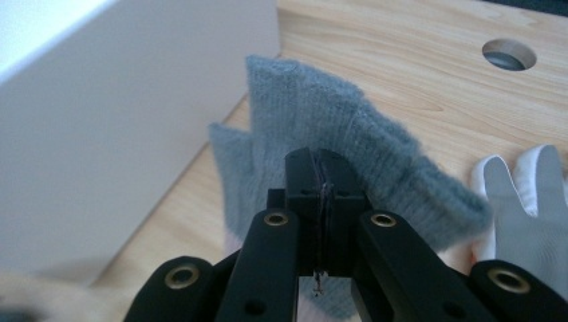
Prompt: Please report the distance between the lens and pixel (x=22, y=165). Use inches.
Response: Approx. 5 in.

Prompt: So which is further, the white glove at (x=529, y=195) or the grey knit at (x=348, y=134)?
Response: The white glove.

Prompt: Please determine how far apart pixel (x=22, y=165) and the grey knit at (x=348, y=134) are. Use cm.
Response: Approx. 15 cm.

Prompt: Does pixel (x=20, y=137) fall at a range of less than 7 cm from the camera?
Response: No.

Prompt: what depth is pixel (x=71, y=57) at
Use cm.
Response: Approx. 14 cm.

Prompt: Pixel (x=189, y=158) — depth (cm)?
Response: Approx. 25 cm.

